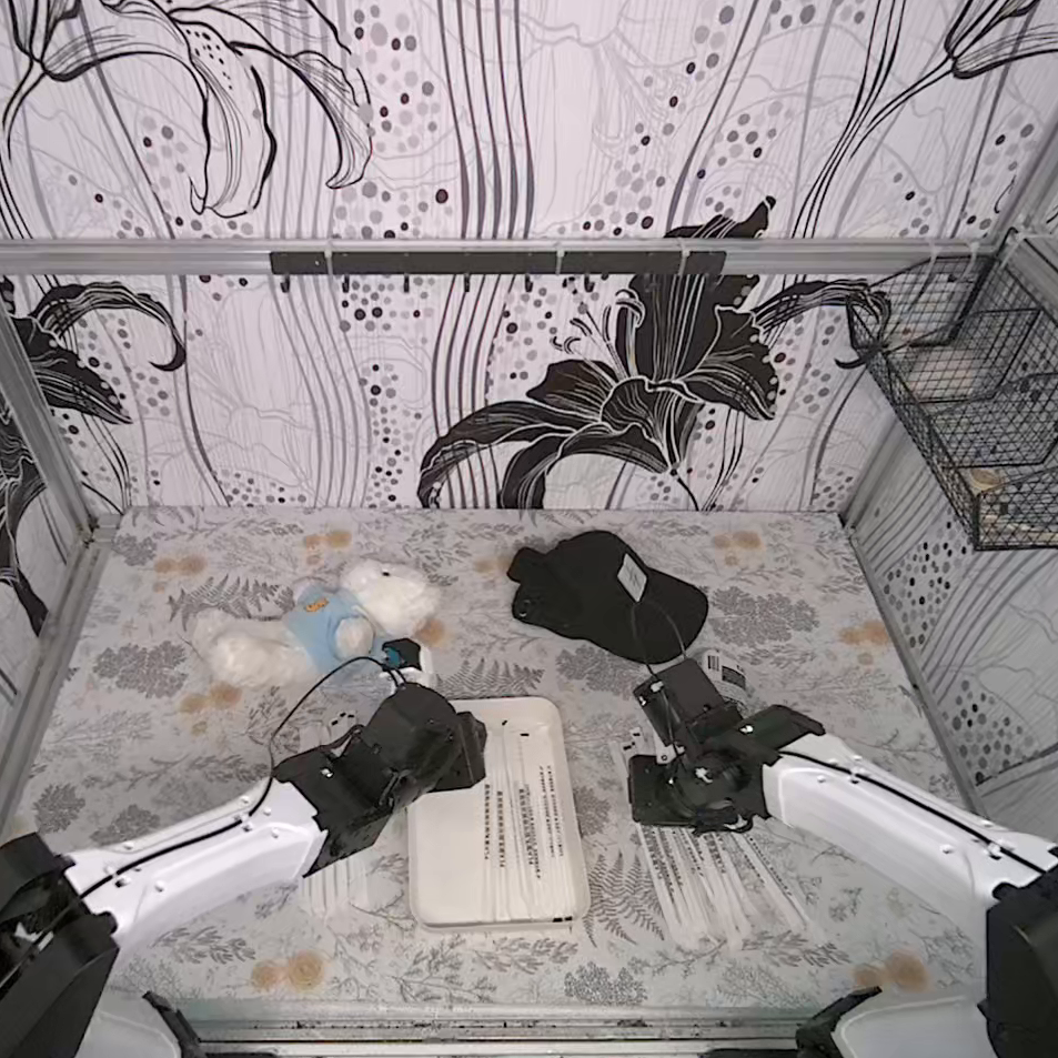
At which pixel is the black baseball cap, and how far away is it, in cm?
(594, 587), 107.4 cm
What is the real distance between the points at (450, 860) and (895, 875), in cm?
47.6
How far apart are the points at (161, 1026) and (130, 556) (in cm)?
72.1
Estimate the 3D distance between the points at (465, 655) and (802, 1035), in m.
0.562
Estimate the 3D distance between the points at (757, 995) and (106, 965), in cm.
65.0
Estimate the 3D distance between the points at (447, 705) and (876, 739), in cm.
63.0
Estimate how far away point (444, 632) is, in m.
1.109
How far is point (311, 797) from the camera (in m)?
0.594
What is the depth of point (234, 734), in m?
1.014
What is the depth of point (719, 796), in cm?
64.2
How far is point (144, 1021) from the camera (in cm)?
61.9
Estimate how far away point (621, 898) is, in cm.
87.6
